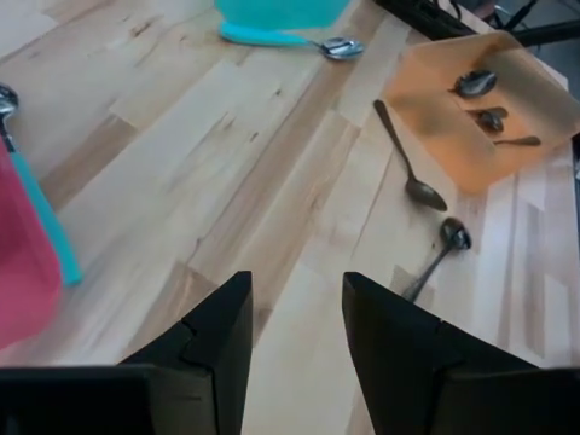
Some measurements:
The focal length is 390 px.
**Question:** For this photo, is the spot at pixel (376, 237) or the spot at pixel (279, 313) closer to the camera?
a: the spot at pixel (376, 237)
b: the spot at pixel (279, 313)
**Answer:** b: the spot at pixel (279, 313)

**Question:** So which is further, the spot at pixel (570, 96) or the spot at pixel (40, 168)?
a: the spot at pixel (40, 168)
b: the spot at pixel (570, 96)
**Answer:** b: the spot at pixel (570, 96)

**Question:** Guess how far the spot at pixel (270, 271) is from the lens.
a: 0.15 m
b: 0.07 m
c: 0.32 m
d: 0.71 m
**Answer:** c: 0.32 m

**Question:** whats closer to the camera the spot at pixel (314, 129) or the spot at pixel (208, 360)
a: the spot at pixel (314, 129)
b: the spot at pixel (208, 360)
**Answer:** b: the spot at pixel (208, 360)

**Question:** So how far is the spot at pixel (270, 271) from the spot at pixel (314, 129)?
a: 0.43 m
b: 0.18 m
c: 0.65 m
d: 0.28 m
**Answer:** b: 0.18 m

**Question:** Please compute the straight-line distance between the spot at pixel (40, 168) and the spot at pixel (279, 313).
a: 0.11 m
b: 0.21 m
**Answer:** b: 0.21 m

